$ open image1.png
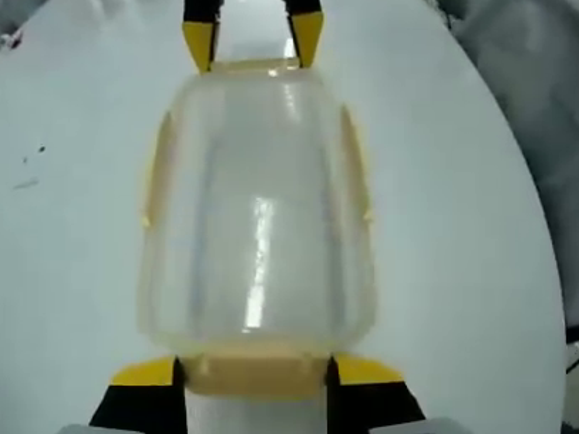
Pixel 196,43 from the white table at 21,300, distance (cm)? 29.3 centimeters
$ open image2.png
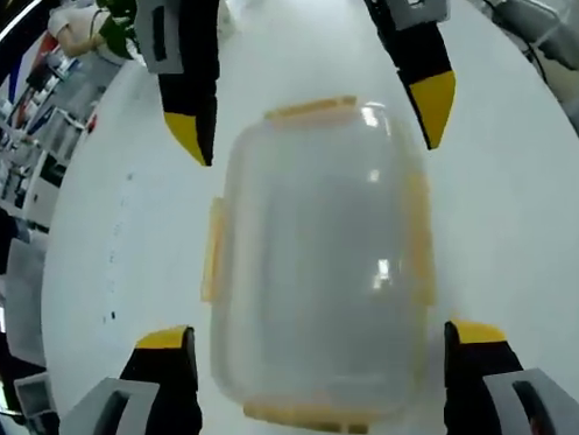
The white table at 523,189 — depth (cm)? 13.4 centimeters
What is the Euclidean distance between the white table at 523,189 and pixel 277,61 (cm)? 32.5 centimeters
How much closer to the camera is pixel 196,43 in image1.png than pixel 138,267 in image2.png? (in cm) 9.0 centimeters
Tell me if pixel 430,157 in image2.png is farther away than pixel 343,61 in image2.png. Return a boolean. false
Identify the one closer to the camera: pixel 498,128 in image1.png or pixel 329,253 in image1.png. pixel 329,253 in image1.png
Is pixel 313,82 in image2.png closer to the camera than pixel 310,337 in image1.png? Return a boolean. false
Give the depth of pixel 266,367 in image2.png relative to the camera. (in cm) 16.9 centimeters
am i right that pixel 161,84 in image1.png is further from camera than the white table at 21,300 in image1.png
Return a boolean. true
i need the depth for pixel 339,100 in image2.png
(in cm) 22.7 centimeters
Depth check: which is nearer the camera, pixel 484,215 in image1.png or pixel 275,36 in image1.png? pixel 484,215 in image1.png
